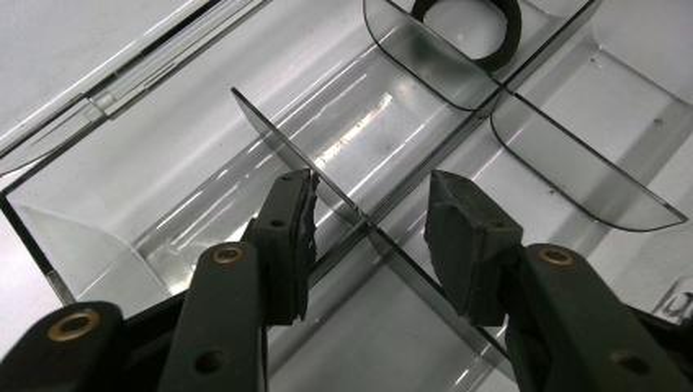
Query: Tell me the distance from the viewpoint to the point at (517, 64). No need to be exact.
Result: Roughly 14 centimetres.
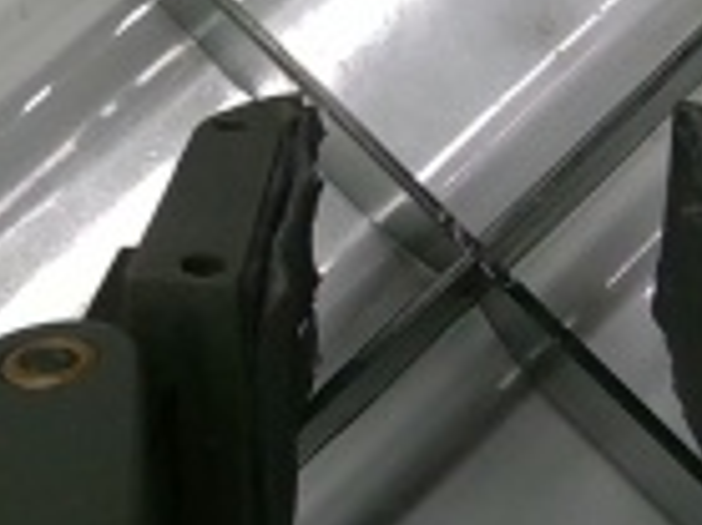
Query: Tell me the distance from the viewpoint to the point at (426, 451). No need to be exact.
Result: Roughly 12 centimetres.
